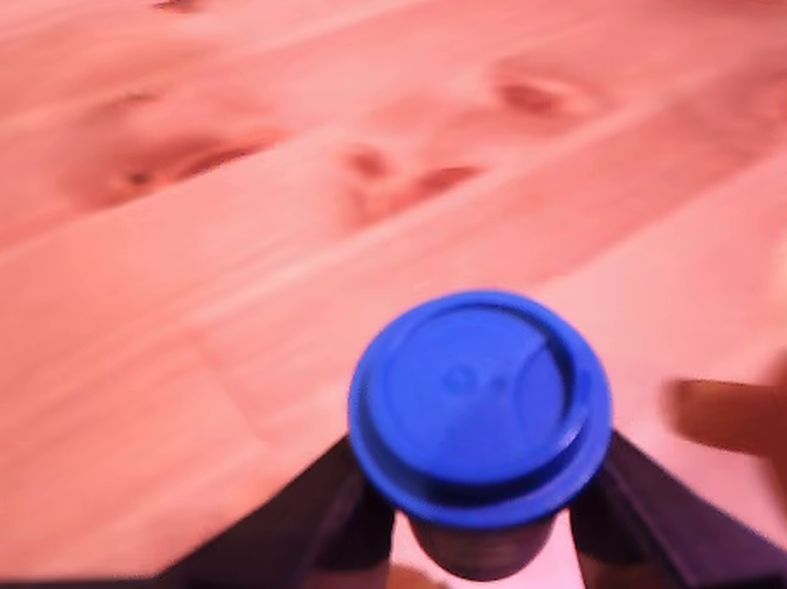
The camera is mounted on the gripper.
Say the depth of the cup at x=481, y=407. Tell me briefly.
The depth is 0.102 m.
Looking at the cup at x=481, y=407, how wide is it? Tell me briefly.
0.034 m
